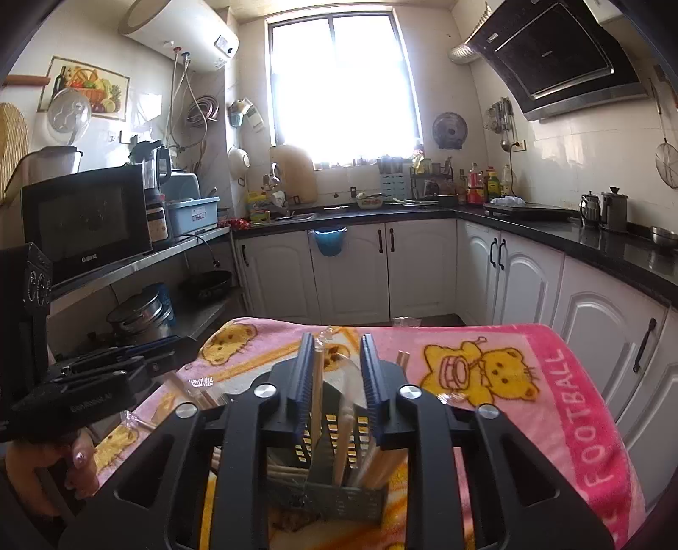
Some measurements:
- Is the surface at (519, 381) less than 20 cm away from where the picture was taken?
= no
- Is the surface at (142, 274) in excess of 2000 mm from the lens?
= no
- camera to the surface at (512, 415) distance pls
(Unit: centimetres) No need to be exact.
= 27
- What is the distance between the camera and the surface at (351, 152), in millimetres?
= 1793
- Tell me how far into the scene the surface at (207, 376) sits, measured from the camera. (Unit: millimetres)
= 443
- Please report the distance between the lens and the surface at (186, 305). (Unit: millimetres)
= 1146
